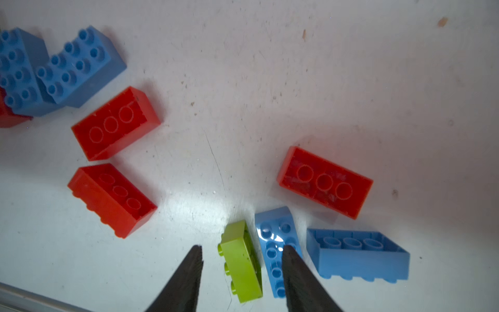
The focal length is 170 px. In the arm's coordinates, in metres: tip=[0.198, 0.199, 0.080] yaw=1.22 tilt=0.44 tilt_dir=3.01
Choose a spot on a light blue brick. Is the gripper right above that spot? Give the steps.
Light blue brick: at (269, 243)
Where the gripper would land: (246, 208)
Offset right in the picture ≈ 0.021 m
Offset up in the picture ≈ -0.021 m
Picture right, in the arm's axes = (cos(yaw), sin(yaw)) = (cos(1.22), sin(1.22)) = (0.344, 0.939)
Picture up, in the arm's axes = (-sin(yaw), cos(yaw)) = (-0.939, 0.344)
Move = offset right × picture right + offset up × picture up = 0.021 × (0.344, 0.939) + (-0.021) × (-0.939, 0.344) = (0.027, 0.012) m
New position = tip + move = (0.198, 0.199) + (0.027, 0.012) = (0.225, 0.211) m
Length of the move = √(0.027² + 0.012²) = 0.030 m
Lined up (within 0.02 m)? 0.030 ≥ 0.02, so no
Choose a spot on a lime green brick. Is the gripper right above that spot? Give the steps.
Lime green brick: at (242, 263)
Where the gripper would land: (246, 208)
Offset right in the picture ≈ -0.001 m
Offset up in the picture ≈ -0.030 m
Picture right, in the arm's axes = (cos(yaw), sin(yaw)) = (cos(1.22), sin(1.22)) = (0.344, 0.939)
Picture up, in the arm's axes = (-sin(yaw), cos(yaw)) = (-0.939, 0.344)
Move = offset right × picture right + offset up × picture up = -0.001 × (0.344, 0.939) + (-0.030) × (-0.939, 0.344) = (0.028, -0.011) m
New position = tip + move = (0.198, 0.199) + (0.028, -0.011) = (0.226, 0.188) m
Length of the move = √(0.028² + (-0.011)²) = 0.030 m
Lined up (within 0.02 m)? 0.030 ≥ 0.02, so no
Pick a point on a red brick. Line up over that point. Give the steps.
Red brick: at (325, 182)
Where the gripper would land: (246, 208)
Offset right in the picture ≈ 0.064 m
Offset up in the picture ≈ 0.028 m
Picture right, in the arm's axes = (cos(yaw), sin(yaw)) = (cos(1.22), sin(1.22)) = (0.344, 0.939)
Picture up, in the arm's axes = (-sin(yaw), cos(yaw)) = (-0.939, 0.344)
Move = offset right × picture right + offset up × picture up = 0.064 × (0.344, 0.939) + 0.028 × (-0.939, 0.344) = (-0.004, 0.070) m
New position = tip + move = (0.198, 0.199) + (-0.004, 0.070) = (0.194, 0.269) m
Length of the move = √((-0.004)² + 0.070²) = 0.070 m
Already lined up (within 0.02 m)? 0.070 ≥ 0.02, so no
